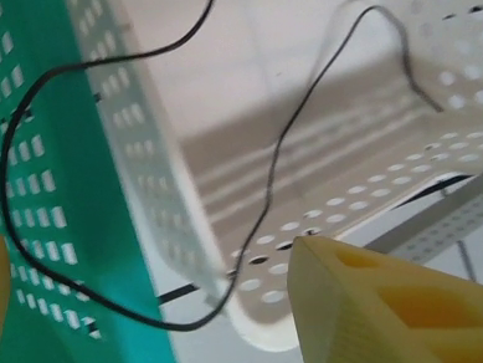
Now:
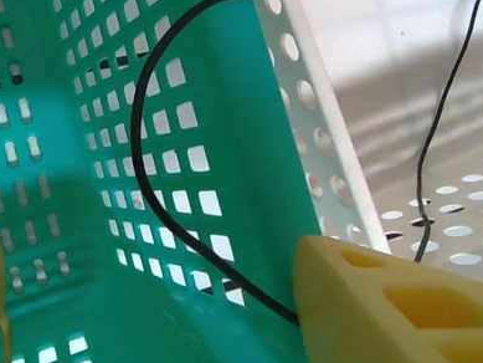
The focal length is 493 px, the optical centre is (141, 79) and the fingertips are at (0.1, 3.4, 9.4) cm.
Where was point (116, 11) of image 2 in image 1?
out of view
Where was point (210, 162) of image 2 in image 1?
[65, 220]
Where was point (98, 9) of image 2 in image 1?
out of view
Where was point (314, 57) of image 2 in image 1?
[162, 119]
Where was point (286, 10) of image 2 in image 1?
[137, 81]
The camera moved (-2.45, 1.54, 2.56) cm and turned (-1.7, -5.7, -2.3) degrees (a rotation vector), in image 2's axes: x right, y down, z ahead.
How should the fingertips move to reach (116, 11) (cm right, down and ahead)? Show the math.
Match in image 1: out of view, so can't triangulate
Depth ≈ 14.2 cm
Right of the camera = (x − centre x) × depth / focal length = (116 − 141) × 14.2 / 493 = -0.7 cm
Down from the camera = (y − centre y) × depth / focal length = (11 − 79) × 14.2 / 493 = -2.0 cm
From the fingertips = (right, down, depth) − fingertips = (-0.7, -2.0, 14.2) − (0.1, 3.4, 9.4) = (-0.8, -5.4, 4.8) cm
Between the fingers? no
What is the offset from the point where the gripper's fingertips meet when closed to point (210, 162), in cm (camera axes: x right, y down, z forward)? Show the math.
Match in image 1: (65, 220)
Lens distortion: small
Corrected for the turn = (65, 220) rotated by (1.7, 5.7, 2.3) degrees = (110, 201)
Disparity in x = 110 − 210 = -100 px
Pixels from centre = 110 − 141 = -31 px
Depth = (focal length × move right − pixels from centre × move ahead) / disparity = (493 × (-2.45) − (-31) × 2.56) / (-100) = (-1207.85 − (-79.36)) / (-100) = -1128.49 / (-100) = 11.3 cm
Right of the camera = (x − centre x) × depth / focal length = (210 − 141) × 11.3 / 493 = 1.6 cm
Down from the camera = (y − centre y) × depth / focal length = (162 − 79) × 11.3 / 493 = 1.9 cm
From the fingertips = (right, down, depth) − fingertips = (1.6, 1.9, 11.3) − (0.1, 3.4, 9.4) = (1.5, -1.5, 1.9) cm
Between the fingers? no
